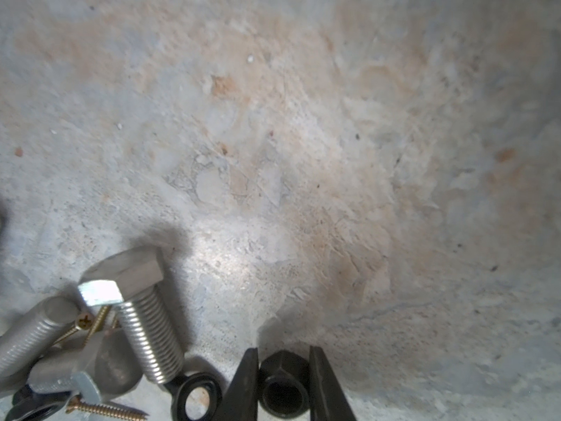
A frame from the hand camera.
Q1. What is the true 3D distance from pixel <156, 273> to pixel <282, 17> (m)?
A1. 0.089 m

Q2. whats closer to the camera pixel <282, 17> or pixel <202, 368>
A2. pixel <282, 17>

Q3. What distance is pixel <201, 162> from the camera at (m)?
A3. 0.088 m

